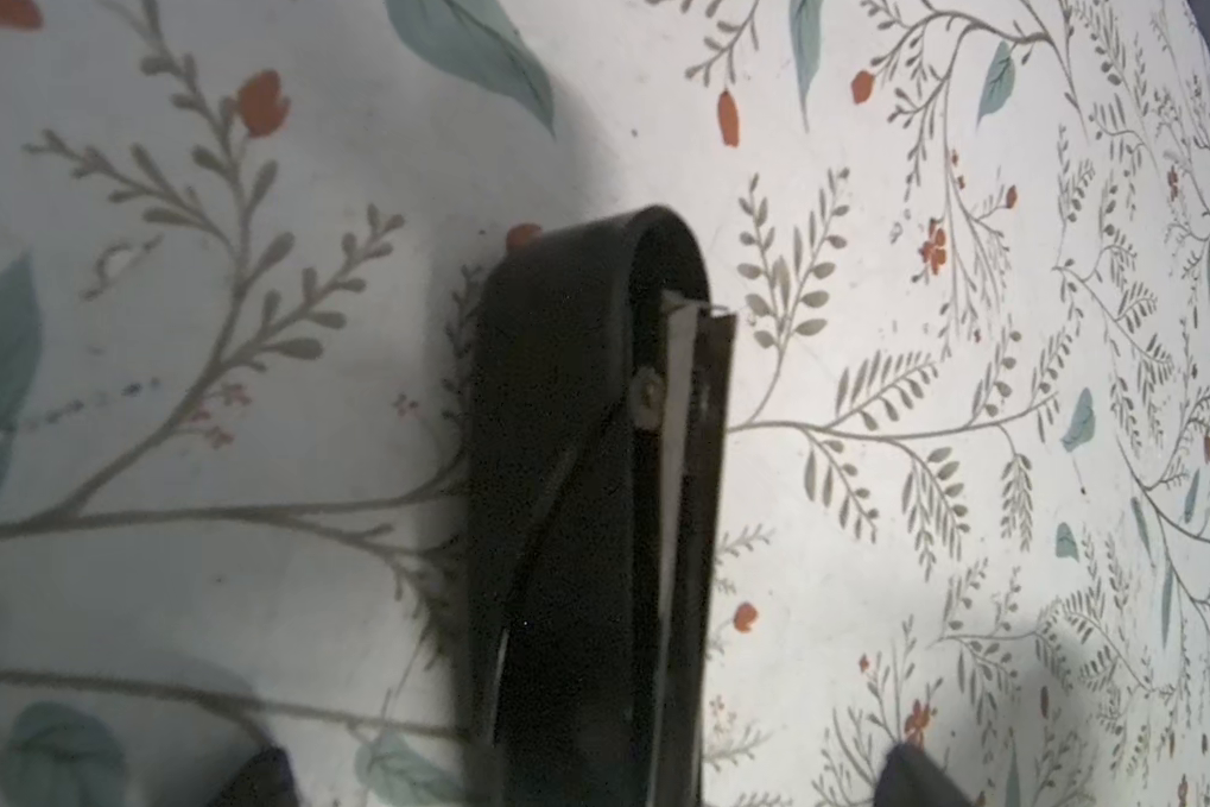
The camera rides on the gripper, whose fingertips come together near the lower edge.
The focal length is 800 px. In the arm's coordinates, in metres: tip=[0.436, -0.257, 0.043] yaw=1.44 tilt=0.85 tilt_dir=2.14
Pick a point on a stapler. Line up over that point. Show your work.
Stapler: pixel (589, 487)
Going straight down, the gripper lands at: (492, 748)
Error right in the picture ≈ 0.006 m
Error up in the picture ≈ 0.033 m
Picture right, in the arm's axes = (cos(yaw), sin(yaw)) = (cos(1.44), sin(1.44)) = (0.130, 0.991)
Picture up, in the arm's axes = (-sin(yaw), cos(yaw)) = (-0.991, 0.130)
Move = error right · picture right + error up · picture up = 0.006 · (0.130, 0.991) + 0.033 · (-0.991, 0.130) = (-0.032, 0.010) m
Goal = tip + move = (0.436, -0.257) + (-0.032, 0.010) = (0.404, -0.247) m
Length of the move = √((-0.032)² + 0.010²) = 0.034 m
Already lined up (within 0.02 m)? 0.034 ≥ 0.02, so no
